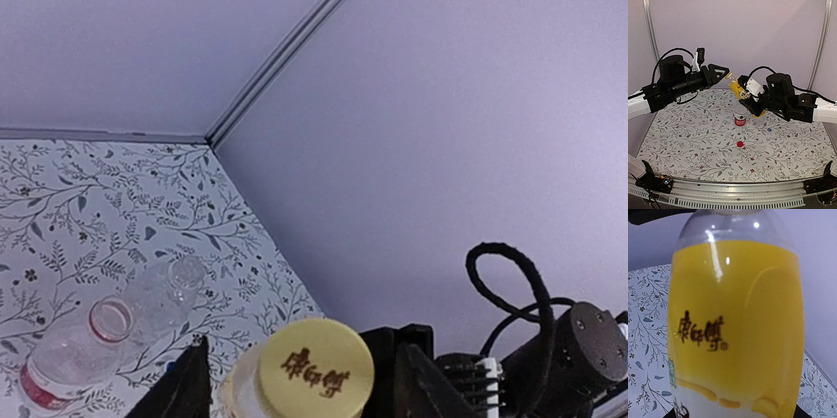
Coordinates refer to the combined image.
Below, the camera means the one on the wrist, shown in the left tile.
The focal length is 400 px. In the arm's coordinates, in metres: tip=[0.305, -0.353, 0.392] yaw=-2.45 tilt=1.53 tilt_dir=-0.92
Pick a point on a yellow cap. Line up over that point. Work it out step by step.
Yellow cap: at (315, 366)
Spot straight below the gripper: (302, 364)
Gap right in the image: about 0.001 m
Gap up in the image: about -0.002 m
Image right, in the arm's axes = (cos(yaw), sin(yaw)) = (cos(-2.45), sin(-2.45)) = (-0.770, -0.638)
Image up, in the arm's axes = (-sin(yaw), cos(yaw)) = (0.638, -0.770)
Move = gap right * image right + gap up * image up = 0.001 * (-0.770, -0.638) + (-0.002) * (0.638, -0.770) = (-0.002, 0.001) m
New position = tip + move = (0.305, -0.353) + (-0.002, 0.001) = (0.303, -0.352) m
Length of the move = sqrt((-0.002)^2 + 0.001^2) = 0.002 m
Lined up before moving (within 0.02 m)? 0.002 < 0.02, so yes
